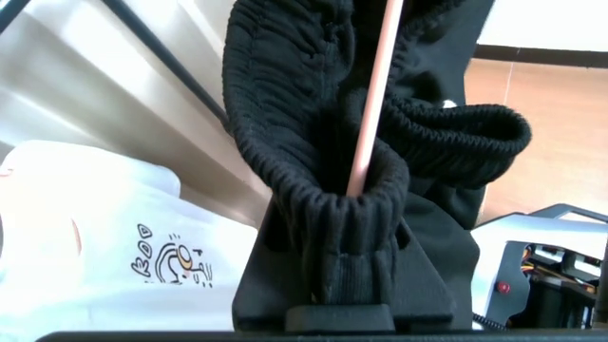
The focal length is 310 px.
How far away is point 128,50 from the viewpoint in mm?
584

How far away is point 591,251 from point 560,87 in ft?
2.590

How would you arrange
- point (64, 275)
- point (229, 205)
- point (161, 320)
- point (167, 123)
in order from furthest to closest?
point (229, 205) → point (167, 123) → point (161, 320) → point (64, 275)

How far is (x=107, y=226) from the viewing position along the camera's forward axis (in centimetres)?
47.9

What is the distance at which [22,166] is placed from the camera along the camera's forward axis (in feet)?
1.386

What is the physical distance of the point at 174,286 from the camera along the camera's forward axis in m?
0.483

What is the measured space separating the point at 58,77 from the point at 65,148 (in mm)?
119

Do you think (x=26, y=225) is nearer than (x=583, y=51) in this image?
Yes

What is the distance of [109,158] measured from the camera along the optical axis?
1.969ft

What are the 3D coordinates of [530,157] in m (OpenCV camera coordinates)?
(0.927, -0.055, 1.243)

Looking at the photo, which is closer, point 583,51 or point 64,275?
point 64,275

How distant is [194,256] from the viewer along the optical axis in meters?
0.686

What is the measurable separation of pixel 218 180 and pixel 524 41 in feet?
4.551

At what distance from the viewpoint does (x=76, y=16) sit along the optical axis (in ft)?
1.600

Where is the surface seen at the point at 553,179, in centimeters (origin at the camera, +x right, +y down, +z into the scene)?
(97.5, 3.2, 118.9)

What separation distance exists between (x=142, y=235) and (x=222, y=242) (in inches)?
12.18

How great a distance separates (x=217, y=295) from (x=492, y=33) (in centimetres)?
150.0

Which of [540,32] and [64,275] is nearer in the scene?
[64,275]

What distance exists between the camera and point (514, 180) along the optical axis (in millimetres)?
1230

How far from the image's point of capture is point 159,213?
0.635m

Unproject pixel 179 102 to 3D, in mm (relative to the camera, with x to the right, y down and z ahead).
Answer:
(-279, -159, 723)

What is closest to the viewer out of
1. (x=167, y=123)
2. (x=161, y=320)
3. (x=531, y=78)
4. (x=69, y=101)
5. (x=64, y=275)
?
(x=64, y=275)

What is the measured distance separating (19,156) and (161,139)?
308mm
